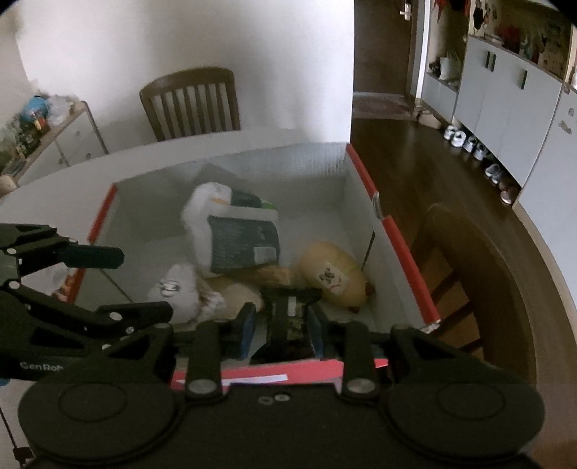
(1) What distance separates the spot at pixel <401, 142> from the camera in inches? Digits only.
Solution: 73.6
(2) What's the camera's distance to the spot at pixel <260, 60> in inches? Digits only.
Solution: 36.9
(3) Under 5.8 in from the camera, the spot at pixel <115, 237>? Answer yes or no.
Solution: no
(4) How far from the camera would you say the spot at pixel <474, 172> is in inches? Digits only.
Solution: 63.7
